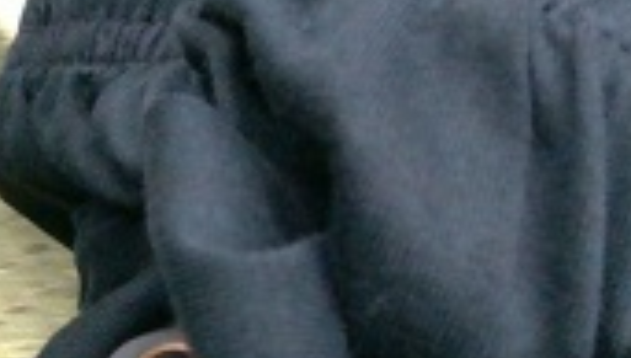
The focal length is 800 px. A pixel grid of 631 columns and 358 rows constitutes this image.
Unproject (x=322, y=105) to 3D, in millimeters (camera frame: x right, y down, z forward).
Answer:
(1, -7, 76)

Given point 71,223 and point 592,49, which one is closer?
point 592,49

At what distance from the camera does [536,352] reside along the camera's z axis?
0.07m

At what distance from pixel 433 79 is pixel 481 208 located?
1.4 centimetres

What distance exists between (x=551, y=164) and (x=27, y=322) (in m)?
0.31

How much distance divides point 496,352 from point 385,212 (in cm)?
1.5

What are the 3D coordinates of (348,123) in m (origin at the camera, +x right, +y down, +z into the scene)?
(0.003, -0.005, 0.074)

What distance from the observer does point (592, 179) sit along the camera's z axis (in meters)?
0.07

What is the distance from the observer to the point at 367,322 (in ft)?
0.23

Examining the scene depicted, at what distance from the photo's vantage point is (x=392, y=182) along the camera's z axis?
0.235ft

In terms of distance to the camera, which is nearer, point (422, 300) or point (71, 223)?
point (422, 300)

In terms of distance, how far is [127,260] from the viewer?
123 mm

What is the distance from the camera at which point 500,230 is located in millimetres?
72

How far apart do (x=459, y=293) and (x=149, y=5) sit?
0.08 metres

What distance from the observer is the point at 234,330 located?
0.07 m

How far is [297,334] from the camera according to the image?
6.8 cm

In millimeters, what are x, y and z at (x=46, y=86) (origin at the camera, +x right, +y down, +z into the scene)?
(-45, -16, 137)

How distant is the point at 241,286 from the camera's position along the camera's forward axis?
69mm
